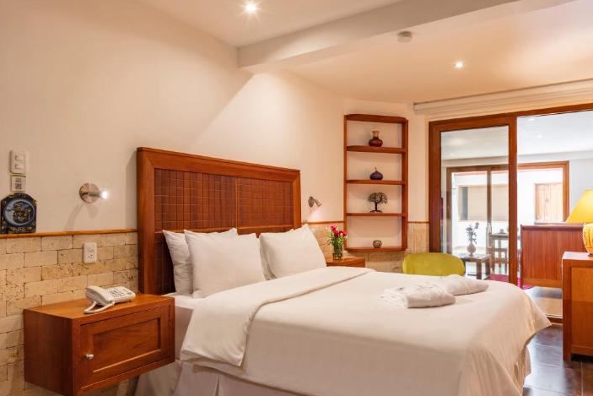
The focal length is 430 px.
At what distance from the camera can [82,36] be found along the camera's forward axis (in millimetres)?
2731

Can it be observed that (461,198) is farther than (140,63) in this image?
Yes

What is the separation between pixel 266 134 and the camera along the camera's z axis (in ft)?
13.1

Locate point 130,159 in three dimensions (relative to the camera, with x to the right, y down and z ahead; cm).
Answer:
(-104, -24, 293)

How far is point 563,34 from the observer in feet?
10.2

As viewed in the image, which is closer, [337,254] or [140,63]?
[140,63]

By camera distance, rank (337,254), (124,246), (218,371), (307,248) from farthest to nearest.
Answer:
(337,254) → (307,248) → (124,246) → (218,371)

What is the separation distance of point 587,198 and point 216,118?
3142mm

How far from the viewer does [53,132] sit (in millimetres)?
2562

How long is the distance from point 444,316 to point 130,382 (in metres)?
2.06

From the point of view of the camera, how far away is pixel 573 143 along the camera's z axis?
276 inches

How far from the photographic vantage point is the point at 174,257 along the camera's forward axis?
9.55 feet

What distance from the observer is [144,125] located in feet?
9.93

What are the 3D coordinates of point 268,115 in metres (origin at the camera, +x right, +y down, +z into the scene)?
(-0.23, -0.74, 4.03)

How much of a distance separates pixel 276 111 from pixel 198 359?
2436mm

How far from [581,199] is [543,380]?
1596 mm

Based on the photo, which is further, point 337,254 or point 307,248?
point 337,254

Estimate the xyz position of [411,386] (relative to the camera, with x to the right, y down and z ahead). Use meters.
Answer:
(0.47, 0.77, 1.65)

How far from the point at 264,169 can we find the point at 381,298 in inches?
72.0

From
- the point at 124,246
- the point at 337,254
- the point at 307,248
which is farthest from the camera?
the point at 337,254

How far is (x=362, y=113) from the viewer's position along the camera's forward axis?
5161 millimetres

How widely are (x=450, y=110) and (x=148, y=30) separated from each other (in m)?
3.33

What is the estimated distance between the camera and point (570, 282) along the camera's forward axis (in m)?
3.24
